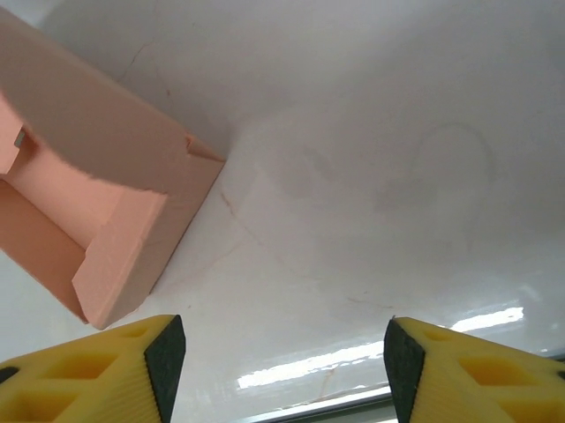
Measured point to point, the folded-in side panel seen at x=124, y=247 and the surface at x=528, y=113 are 194 millimeters apart.
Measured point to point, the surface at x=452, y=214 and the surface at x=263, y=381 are 132 millimeters apart.
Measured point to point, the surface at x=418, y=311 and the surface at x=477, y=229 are 46 millimeters apart.
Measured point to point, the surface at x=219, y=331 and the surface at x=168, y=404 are 117 millimeters apart.
